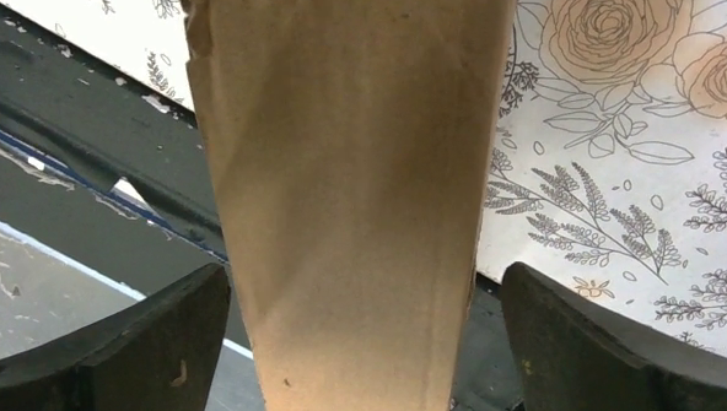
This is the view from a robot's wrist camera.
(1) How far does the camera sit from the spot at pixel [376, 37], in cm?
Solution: 7.9 centimetres
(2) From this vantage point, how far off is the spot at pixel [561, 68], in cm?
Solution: 16.8 centimetres
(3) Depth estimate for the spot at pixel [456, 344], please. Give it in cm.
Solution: 11.8 centimetres
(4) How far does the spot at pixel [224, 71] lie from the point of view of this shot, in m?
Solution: 0.086 metres
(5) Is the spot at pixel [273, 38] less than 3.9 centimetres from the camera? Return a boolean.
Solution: false
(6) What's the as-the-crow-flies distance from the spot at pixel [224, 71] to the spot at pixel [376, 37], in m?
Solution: 0.026 metres
